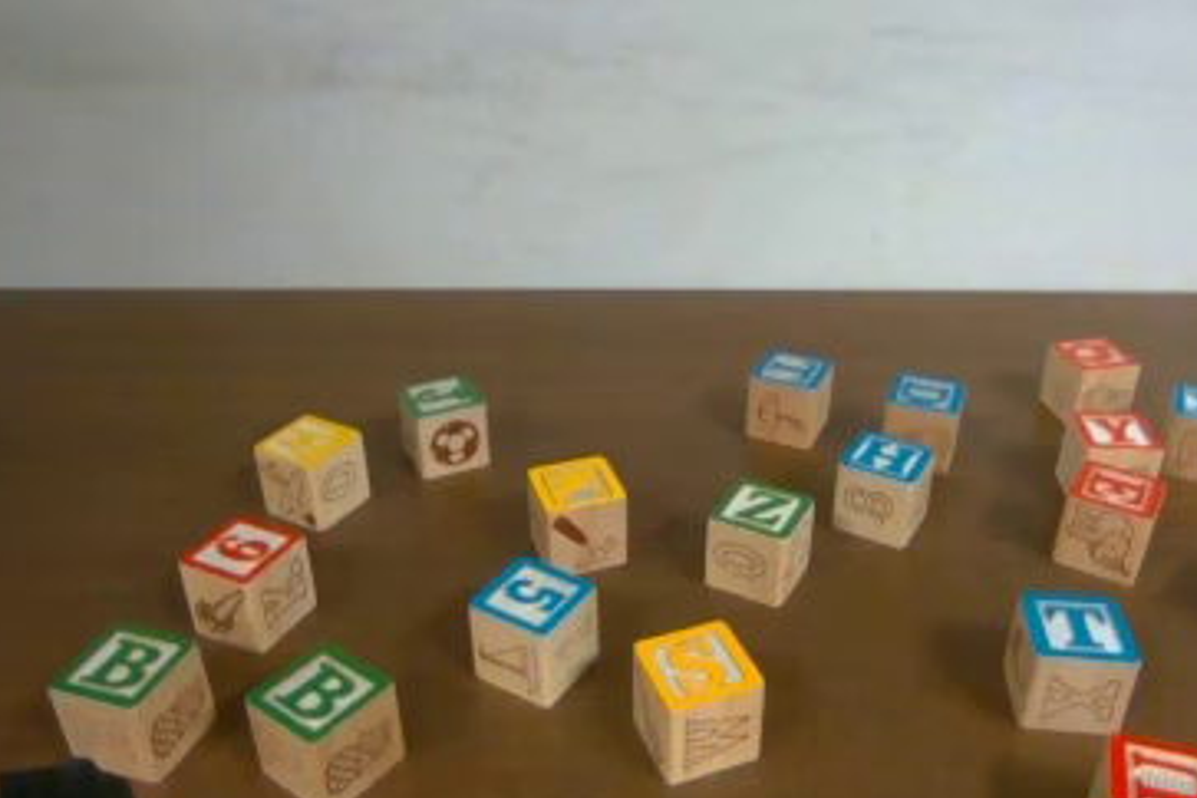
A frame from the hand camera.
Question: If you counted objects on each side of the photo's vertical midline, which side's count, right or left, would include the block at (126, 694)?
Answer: Left

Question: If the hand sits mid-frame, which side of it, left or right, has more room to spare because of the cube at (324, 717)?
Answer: Right

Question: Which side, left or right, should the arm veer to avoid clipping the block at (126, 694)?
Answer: Right

